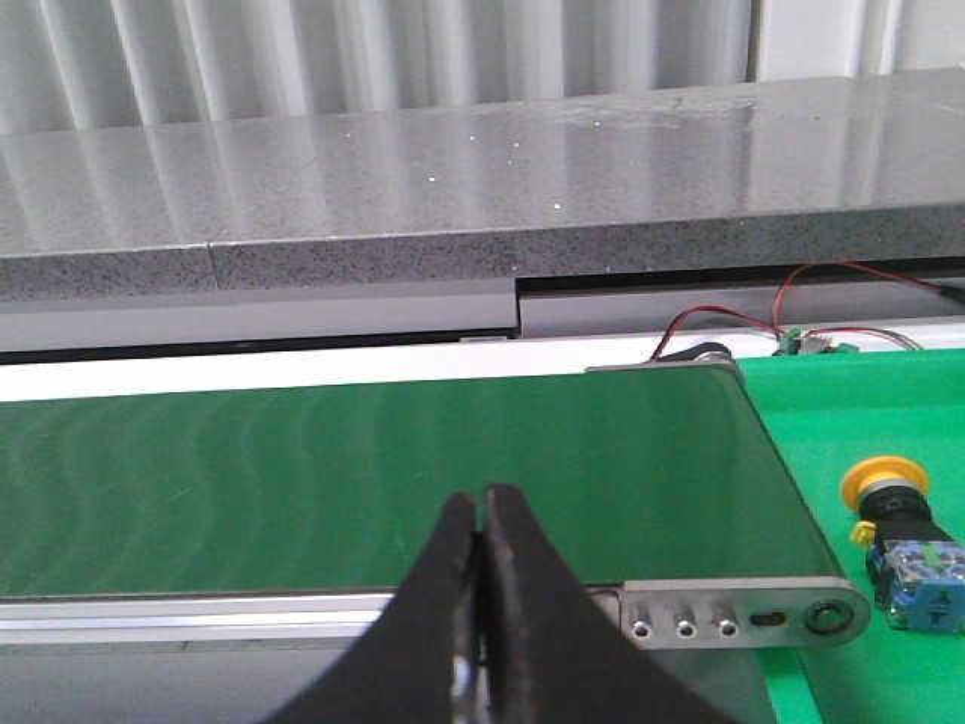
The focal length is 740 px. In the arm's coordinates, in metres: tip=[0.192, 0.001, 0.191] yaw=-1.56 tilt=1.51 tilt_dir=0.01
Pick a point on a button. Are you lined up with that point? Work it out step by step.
Button: pixel (900, 542)
Spot straight below the gripper: below the picture
Error right in the picture ≈ 0.161 m
Error up in the picture ≈ 0.162 m
Picture right, in the arm's axes = (cos(yaw), sin(yaw)) = (cos(-1.56), sin(-1.56)) = (0.011, -1.000)
Picture up, in the arm's axes = (-sin(yaw), cos(yaw)) = (1.000, 0.011)
Move = error right · picture right + error up · picture up = 0.161 · (0.011, -1.000) + 0.162 · (1.000, 0.011) = (0.164, -0.159) m
Goal = tip + move = (0.192, 0.001) + (0.164, -0.159) = (0.356, -0.158) m
Length of the move = √(0.164² + (-0.159)²) = 0.228 m
Lined up (within 0.02 m)? 0.228 ≥ 0.02, so no
